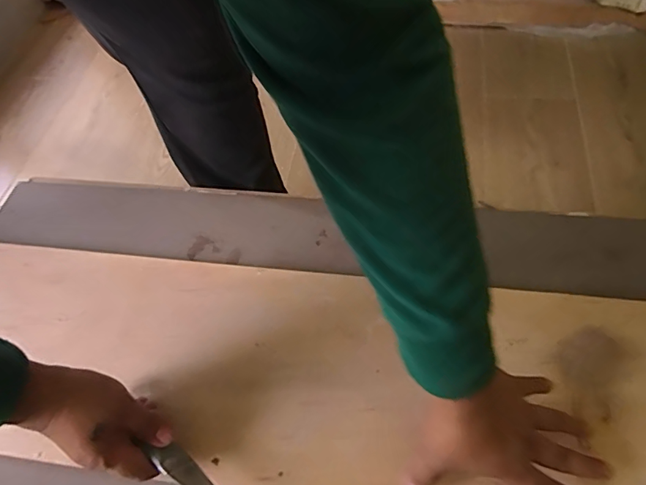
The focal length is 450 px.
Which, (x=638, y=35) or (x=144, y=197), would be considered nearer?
(x=144, y=197)

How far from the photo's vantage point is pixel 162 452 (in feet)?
1.420

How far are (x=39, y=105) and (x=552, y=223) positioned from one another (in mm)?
1183

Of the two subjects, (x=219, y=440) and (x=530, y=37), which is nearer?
(x=219, y=440)

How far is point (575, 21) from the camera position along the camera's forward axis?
3.470 ft

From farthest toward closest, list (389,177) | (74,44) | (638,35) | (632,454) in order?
(74,44) > (638,35) > (632,454) > (389,177)

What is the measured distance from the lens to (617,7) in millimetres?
991

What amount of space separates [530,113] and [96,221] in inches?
33.41

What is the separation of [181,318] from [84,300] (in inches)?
5.11

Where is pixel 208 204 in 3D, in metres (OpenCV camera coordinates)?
(-0.165, -0.056, 0.653)

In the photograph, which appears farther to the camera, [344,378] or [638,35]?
[638,35]

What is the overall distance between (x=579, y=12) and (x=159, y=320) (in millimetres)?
1170

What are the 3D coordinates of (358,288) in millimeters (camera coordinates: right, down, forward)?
(43, 53, 531)

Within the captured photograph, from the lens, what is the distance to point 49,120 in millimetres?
1119

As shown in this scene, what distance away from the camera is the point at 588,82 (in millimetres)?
933

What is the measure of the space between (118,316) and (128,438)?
17.5 centimetres

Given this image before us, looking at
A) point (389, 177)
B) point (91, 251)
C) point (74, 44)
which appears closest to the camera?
point (389, 177)

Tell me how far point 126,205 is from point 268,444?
0.407 m

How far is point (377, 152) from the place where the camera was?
242 mm

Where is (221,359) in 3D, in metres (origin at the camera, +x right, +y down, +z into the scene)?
(-0.113, 0.131, 0.516)

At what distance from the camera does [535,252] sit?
1.751 ft

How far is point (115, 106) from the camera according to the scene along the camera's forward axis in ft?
3.637

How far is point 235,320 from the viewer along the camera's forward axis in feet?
1.772
